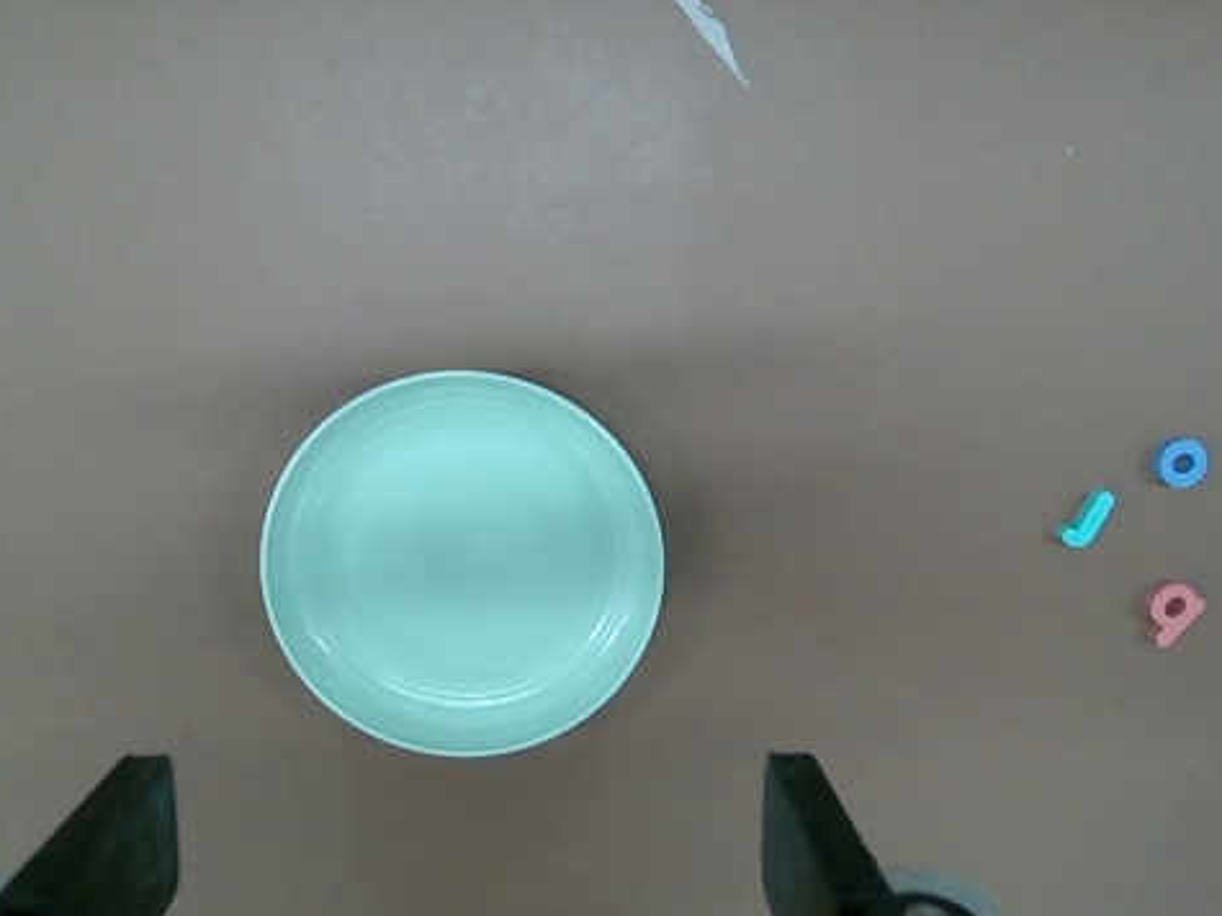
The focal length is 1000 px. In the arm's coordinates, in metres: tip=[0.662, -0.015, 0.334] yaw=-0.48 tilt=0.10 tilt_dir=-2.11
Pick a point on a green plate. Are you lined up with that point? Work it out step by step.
Green plate: at (464, 562)
Going straight down, the gripper lands at: (517, 400)
Gap right in the image ~ -0.030 m
Gap up in the image ~ -0.085 m
Image right, in the arm's axes = (cos(yaw), sin(yaw)) = (cos(-0.48), sin(-0.48)) = (0.887, -0.462)
Image up, in the arm's axes = (-sin(yaw), cos(yaw)) = (0.462, 0.887)
Move = gap right * image right + gap up * image up = -0.030 * (0.887, -0.462) + (-0.085) * (0.462, 0.887) = (-0.066, -0.062) m
Goal = tip + move = (0.662, -0.015) + (-0.066, -0.062) = (0.596, -0.077) m
Length of the move = sqrt((-0.066)**2 + (-0.062)**2) = 0.091 m
Lined up (within 0.02 m)? 0.091 >= 0.02, so no
